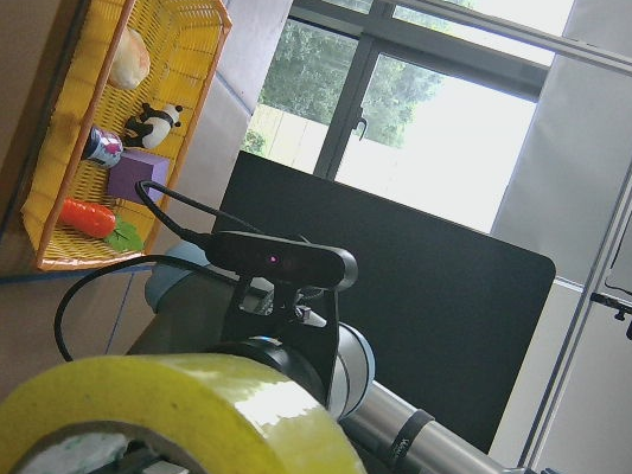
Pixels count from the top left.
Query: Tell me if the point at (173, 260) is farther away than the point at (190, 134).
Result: no
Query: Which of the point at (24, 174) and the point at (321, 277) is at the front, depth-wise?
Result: the point at (321, 277)
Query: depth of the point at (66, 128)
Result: ~59.7 cm
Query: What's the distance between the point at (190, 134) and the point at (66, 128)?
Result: ~28.6 cm
